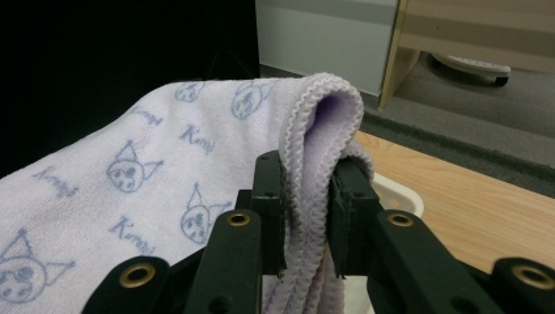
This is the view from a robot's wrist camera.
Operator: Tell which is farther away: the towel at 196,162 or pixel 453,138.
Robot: Farther: pixel 453,138
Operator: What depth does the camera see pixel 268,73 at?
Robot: It's about 1.6 meters away.
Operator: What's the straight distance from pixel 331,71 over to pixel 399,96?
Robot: I get 0.4 meters.
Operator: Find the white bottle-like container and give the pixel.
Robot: I can't tell, because I don't see any white bottle-like container.
